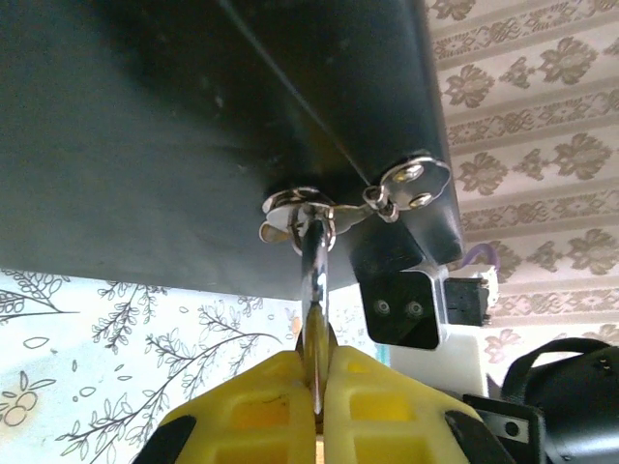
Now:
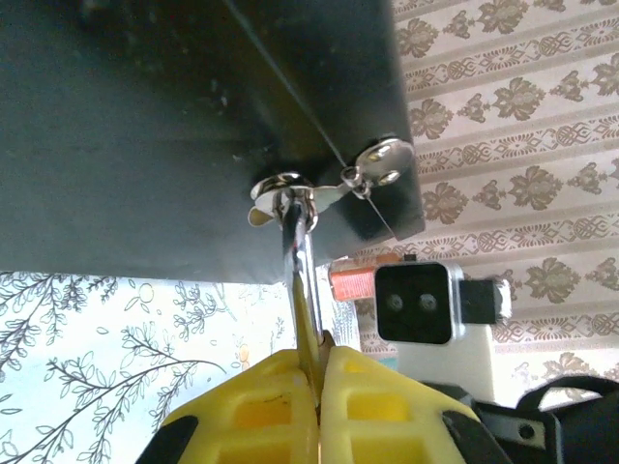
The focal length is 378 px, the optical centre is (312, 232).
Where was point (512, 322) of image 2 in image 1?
[550, 294]
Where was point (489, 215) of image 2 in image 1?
[531, 185]
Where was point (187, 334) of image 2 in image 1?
[249, 310]
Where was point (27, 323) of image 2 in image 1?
[129, 305]
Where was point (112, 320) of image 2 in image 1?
[190, 300]
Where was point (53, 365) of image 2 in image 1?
[150, 340]
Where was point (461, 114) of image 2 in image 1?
[503, 80]
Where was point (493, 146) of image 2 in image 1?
[537, 113]
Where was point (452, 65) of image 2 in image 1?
[494, 27]
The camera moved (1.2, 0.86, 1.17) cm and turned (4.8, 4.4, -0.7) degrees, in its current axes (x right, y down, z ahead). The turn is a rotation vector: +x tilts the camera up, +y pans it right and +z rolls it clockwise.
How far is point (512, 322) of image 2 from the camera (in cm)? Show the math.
In image 1: (550, 294)
Lens distortion: small
Without the rotation = (550, 294) rotated by (-4.8, -4.4, 0.7) degrees = (514, 326)
Parallax in y = 326 - 322 = 4 px, too small to triangulate
Depth ≈ 57.3 cm
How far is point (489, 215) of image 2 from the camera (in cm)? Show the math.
In image 1: (531, 185)
Lens distortion: small
Without the rotation = (531, 185) rotated by (-4.8, -4.4, 0.7) degrees = (493, 221)
Parallax in y = 221 - 215 = 6 px, too small to triangulate
Depth ≈ 58.7 cm
